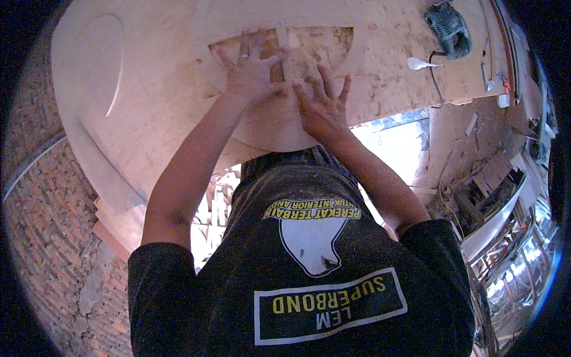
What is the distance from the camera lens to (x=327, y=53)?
0.341 meters

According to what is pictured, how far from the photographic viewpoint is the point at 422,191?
1447 mm

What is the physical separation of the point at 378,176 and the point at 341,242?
173 millimetres

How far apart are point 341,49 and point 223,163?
0.418m

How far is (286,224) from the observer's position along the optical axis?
0.694ft

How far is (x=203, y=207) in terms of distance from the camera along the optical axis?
4.854ft

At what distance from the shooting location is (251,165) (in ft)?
1.695

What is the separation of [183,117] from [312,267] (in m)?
0.441

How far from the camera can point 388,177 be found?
307mm

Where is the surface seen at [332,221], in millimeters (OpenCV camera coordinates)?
(63, 52, 222)

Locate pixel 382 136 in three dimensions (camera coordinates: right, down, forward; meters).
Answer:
(0.777, -0.343, 1.264)

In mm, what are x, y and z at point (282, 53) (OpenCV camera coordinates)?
(-3, -266, 318)

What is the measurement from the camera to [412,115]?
1139 millimetres

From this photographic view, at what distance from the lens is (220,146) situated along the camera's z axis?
28.1 centimetres

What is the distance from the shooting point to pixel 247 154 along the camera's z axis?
1.533 feet

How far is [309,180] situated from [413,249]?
0.735 ft

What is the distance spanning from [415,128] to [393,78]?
3.927 feet

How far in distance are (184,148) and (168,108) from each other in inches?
8.86
